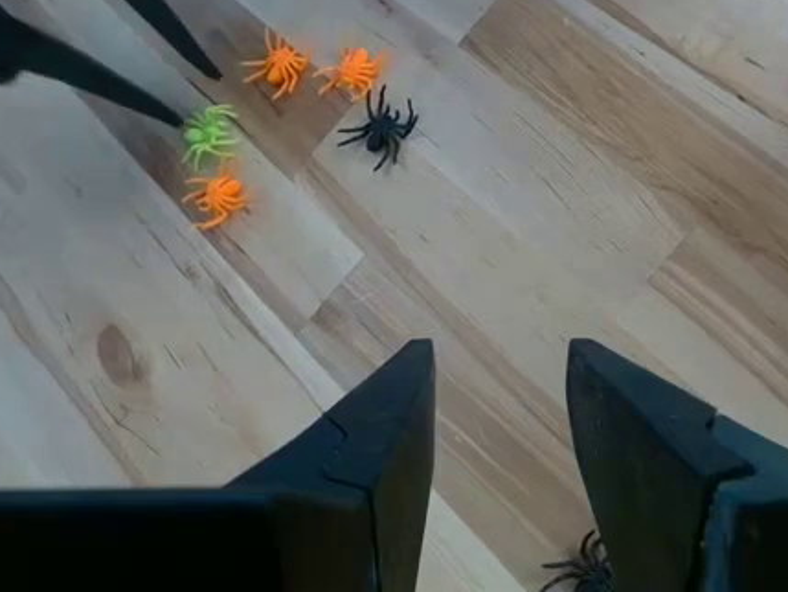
Q1. If the camera were centred on the black spider at x=386, y=131 and should pan to centre the green spider at x=206, y=129, which pan direction would be an error, right or left?
A: left
B: right
A1. B

Q2. If a laser dot intended for the green spider at x=206, y=129 fell on the black spider at x=386, y=131, would the dot be off to the left or right of where it should be?
A: left
B: right
A2. B

